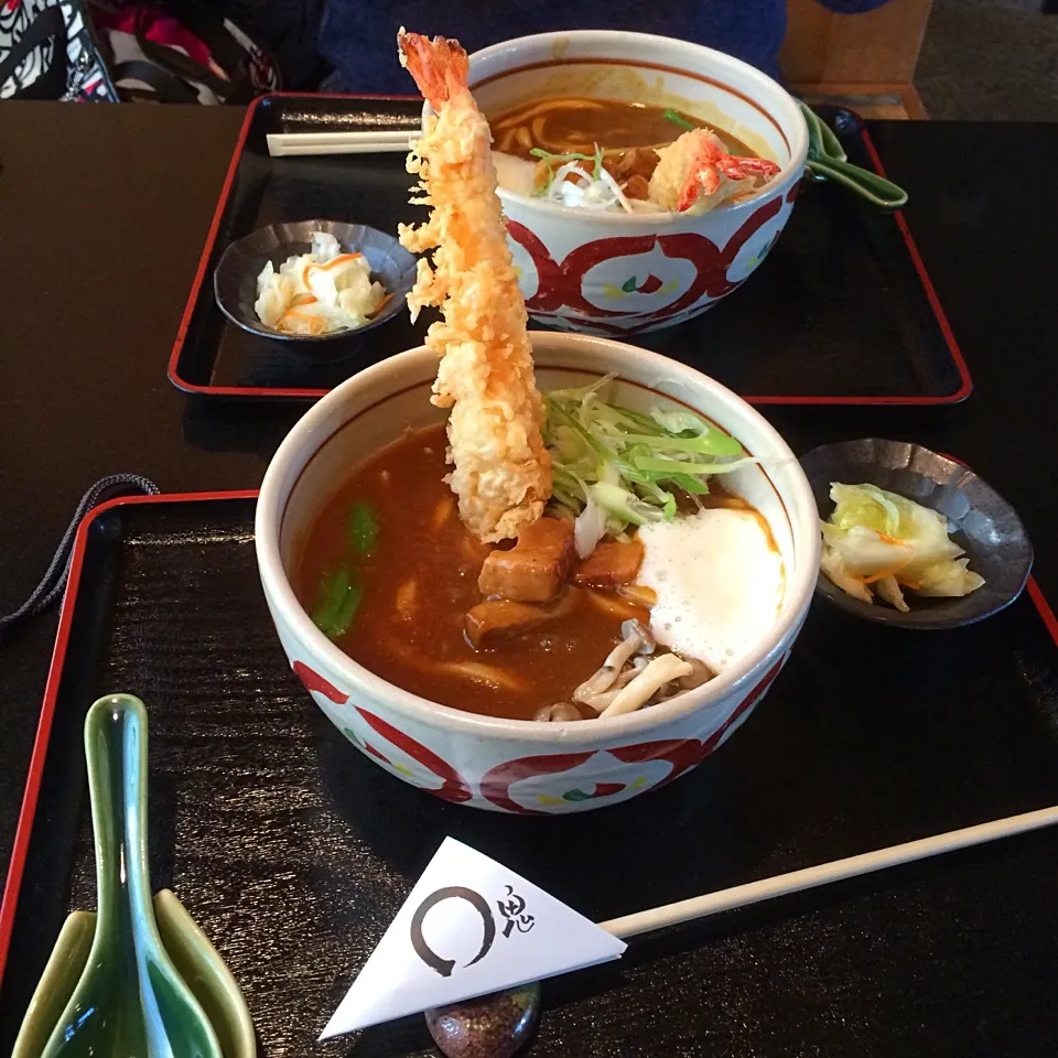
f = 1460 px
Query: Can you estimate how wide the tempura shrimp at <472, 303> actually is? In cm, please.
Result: About 3.7 centimeters.
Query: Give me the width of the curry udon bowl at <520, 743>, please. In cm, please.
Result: About 17.0 centimeters.
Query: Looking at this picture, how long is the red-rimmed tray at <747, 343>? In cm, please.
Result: About 36.7 centimeters.
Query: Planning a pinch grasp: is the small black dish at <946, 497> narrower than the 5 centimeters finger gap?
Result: No.
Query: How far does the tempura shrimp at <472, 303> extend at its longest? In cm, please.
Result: About 17.5 centimeters.
